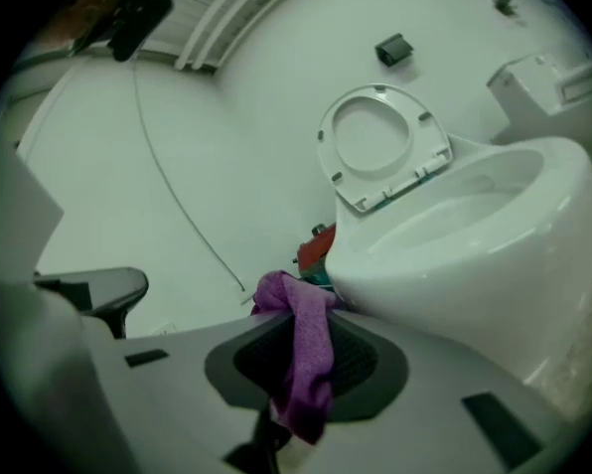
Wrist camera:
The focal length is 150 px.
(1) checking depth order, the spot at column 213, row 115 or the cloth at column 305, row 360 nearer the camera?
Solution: The cloth at column 305, row 360 is closer.
